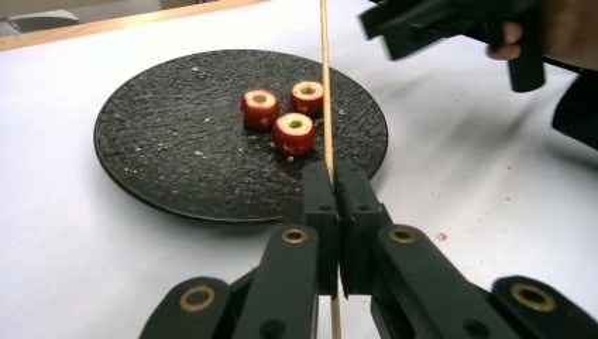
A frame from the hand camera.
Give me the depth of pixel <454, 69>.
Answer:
0.372 m
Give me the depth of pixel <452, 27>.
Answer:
0.182 m
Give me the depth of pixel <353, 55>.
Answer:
0.376 m
